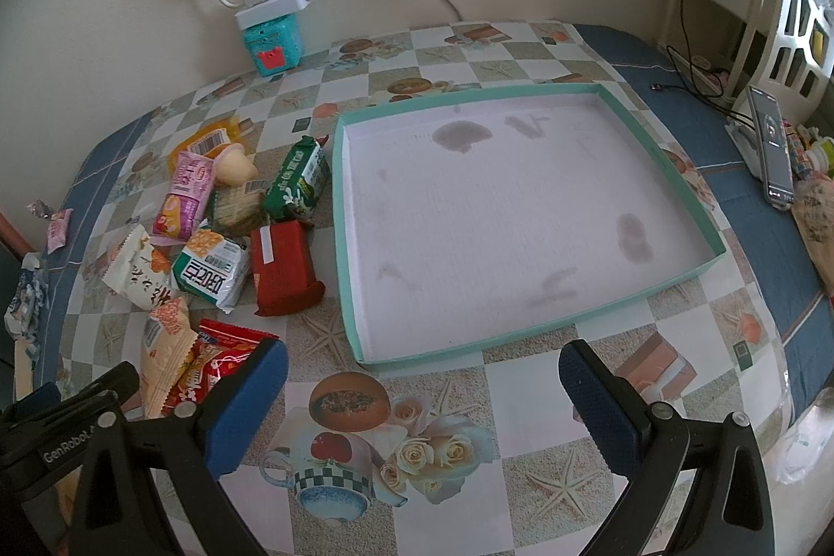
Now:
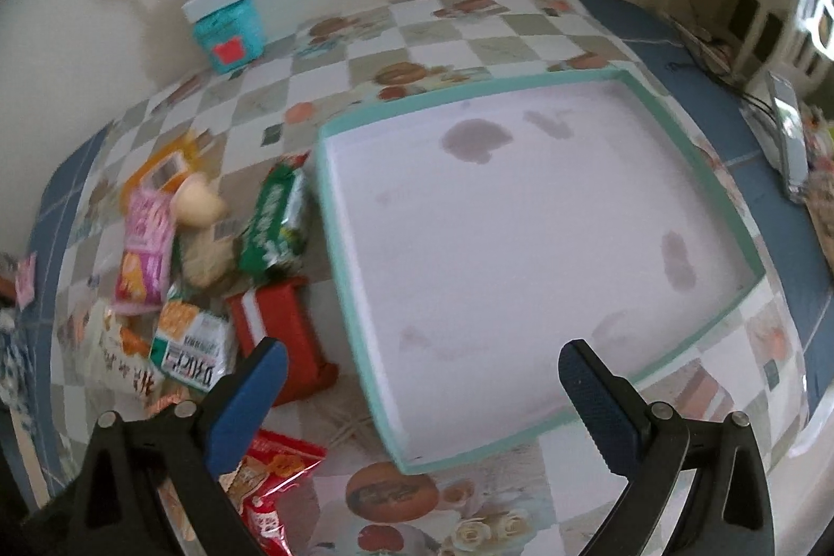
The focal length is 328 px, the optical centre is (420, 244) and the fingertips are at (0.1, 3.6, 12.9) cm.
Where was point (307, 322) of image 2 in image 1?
[307, 253]
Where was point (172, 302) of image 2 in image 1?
[202, 230]
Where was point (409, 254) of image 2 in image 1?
[395, 212]
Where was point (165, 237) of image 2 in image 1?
[204, 188]
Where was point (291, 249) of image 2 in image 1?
[304, 199]
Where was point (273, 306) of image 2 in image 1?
[283, 235]
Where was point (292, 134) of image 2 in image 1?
[317, 125]
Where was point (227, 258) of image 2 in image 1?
[253, 204]
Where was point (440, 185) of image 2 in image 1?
[427, 166]
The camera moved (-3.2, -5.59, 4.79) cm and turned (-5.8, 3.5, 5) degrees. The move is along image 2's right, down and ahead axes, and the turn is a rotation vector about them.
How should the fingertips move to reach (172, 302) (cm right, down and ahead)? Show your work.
Same point in image 1: (202, 230)
Lens distortion: too large to triangulate
Depth by eye ≈ 16.9 cm
Right of the camera ≈ -16.5 cm
Down from the camera ≈ 3.9 cm
Offset = (right, down, depth) - fingertips = (-16.5, 3.9, 16.9) - (0.1, 3.6, 12.9) = (-16.6, 0.3, 4.0) cm
Is that point where the fingertips would close? no
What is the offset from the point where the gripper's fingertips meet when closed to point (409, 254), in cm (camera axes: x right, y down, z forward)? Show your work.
Same point in image 1: (395, 212)
Lens distortion: small
Corrected for the turn = (395, 212) rotated by (5.8, -3.5, -5) degrees = (370, 181)
Disparity in y = 181 - 254 = -73 px
Pixels from centre = 181 - 244 = -63 px
Depth = (focal length × move down - pixels from centre × move ahead) / disparity = (328 × (-5.59) - (-63) × 4.79) / (-73) = (-1833.52 - (-301.77)) / (-73) = -1531.75 / (-73) = 21.0 cm
Right of the camera = (x - centre x) × depth / focal length = (409 - 420) × 21.0 / 328 = -0.7 cm
Down from the camera = (y - centre y) × depth / focal length = (254 - 244) × 21.0 / 328 = 0.6 cm
Offset = (right, down, depth) - fingertips = (-0.7, 0.6, 21.0) - (0.1, 3.6, 12.9) = (-0.8, -3.0, 8.1) cm
Is that point where the fingertips would close? no
